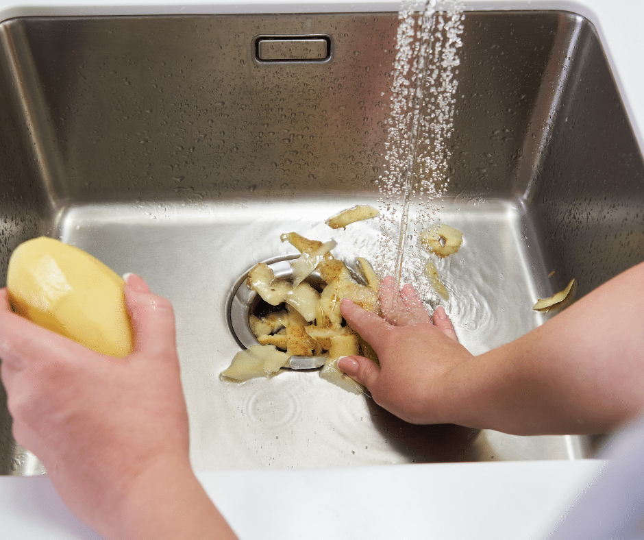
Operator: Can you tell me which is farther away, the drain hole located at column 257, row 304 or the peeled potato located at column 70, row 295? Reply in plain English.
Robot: The drain hole is the more distant one.
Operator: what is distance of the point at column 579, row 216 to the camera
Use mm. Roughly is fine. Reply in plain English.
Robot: About 716 millimetres.
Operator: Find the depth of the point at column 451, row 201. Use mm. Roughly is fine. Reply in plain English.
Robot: Approximately 811 millimetres.
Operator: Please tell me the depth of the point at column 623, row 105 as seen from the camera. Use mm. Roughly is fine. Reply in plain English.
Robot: It's roughly 656 millimetres from the lens.
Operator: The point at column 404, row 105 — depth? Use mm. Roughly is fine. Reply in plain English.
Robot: 753 millimetres, roughly.
